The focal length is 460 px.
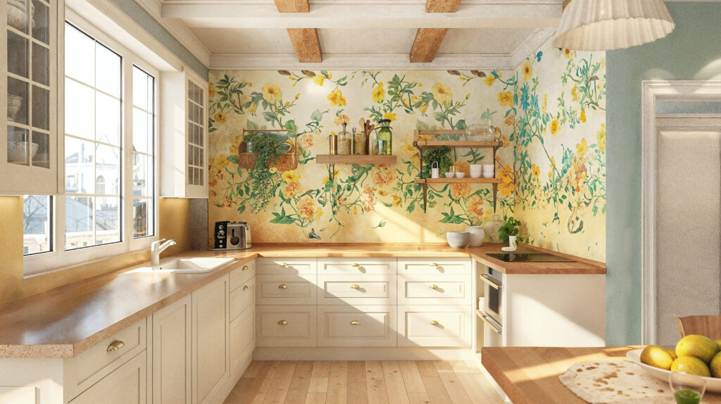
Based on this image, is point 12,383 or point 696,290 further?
point 696,290

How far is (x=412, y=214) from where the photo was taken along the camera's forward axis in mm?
4188

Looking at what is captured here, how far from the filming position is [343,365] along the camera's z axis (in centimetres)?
357

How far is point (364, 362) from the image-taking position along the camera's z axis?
364 cm

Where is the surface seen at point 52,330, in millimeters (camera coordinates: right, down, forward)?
(-999, 417, 1486)

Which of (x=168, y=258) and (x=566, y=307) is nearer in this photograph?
(x=566, y=307)

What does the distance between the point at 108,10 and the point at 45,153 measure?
107 centimetres

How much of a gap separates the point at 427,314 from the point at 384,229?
903 millimetres

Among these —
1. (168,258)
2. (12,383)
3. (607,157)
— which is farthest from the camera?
(168,258)

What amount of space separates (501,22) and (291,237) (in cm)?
247

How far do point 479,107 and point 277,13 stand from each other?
2.08 meters

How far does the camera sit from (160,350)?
202cm

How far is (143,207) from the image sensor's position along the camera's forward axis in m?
3.28

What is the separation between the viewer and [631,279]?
265 cm

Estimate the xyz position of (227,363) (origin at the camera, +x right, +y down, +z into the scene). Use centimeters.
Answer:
(-87, 105, 299)

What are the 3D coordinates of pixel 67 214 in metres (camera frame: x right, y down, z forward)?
(-1.53, 0.06, 2.39)

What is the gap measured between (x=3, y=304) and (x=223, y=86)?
2.71m

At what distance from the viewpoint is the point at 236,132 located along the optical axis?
13.7ft

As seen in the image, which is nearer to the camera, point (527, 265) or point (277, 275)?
point (527, 265)

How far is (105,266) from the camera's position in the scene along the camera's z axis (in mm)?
2633

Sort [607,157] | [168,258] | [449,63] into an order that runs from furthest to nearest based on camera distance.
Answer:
[449,63] → [168,258] → [607,157]

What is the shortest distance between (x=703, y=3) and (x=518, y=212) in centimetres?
200

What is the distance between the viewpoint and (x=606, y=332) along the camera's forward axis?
9.13ft
